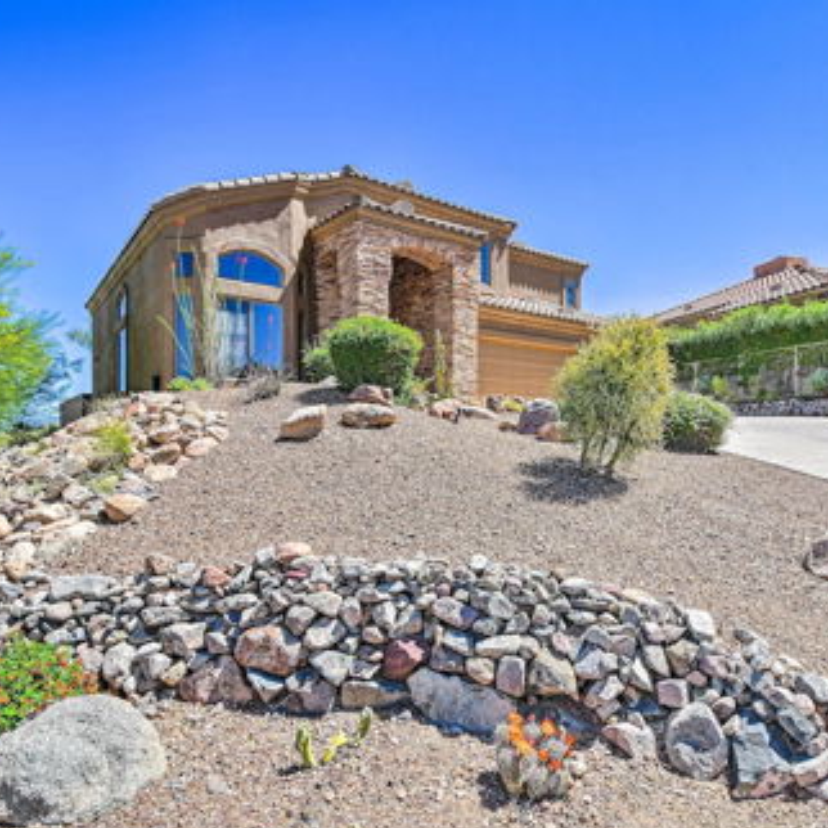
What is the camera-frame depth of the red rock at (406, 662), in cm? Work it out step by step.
Edges: (382, 659), (425, 659)
True size across the line of sight ≈ 29.4 cm
Apparent size = 425 − 382 = 43 px
Focal length ≈ 570 px
Distance = focal length × true size / apparent size = 570 × 29.4 / 43 = 389.7 cm
